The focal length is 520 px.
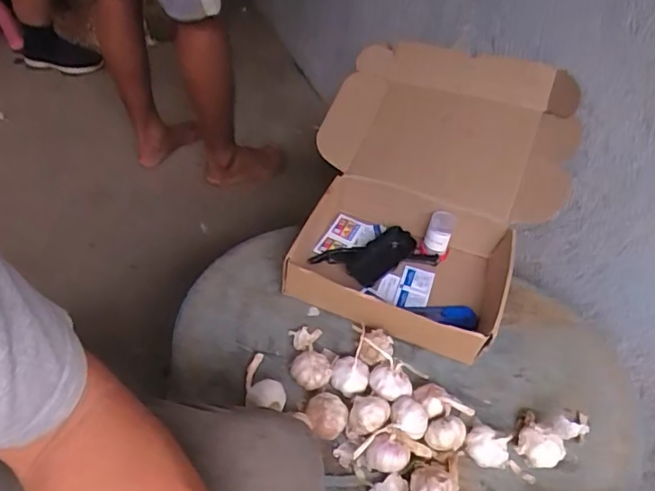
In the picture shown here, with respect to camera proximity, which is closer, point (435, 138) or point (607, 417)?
point (607, 417)

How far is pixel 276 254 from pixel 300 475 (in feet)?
1.404

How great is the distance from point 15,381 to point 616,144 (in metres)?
0.751

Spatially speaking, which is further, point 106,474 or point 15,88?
point 15,88

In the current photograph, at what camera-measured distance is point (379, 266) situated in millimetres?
782

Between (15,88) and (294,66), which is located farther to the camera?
(294,66)

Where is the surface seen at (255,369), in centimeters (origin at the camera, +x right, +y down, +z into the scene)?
(-8.7, 14.9, 63.3)

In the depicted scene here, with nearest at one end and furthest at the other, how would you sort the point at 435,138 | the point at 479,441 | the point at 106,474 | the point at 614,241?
the point at 106,474
the point at 479,441
the point at 614,241
the point at 435,138

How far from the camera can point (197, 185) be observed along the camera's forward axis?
165.5 cm

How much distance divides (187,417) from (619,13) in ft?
2.454

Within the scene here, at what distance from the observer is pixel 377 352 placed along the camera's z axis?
0.635 m

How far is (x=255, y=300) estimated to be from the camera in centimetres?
72.6

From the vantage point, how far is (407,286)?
2.496 ft

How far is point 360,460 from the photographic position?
0.569 m

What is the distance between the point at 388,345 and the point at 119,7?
41.25 inches

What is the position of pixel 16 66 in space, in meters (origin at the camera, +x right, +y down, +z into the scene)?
(-1.122, -0.645, 1.894)

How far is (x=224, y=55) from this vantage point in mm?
1181

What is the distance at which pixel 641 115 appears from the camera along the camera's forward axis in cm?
67.4

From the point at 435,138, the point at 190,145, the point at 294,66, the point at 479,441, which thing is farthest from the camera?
the point at 294,66

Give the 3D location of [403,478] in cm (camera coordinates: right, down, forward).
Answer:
(8.1, 24.9, 55.9)

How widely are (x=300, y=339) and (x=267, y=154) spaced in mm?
994

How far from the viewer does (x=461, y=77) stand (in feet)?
2.803

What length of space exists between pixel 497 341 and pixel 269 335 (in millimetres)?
303
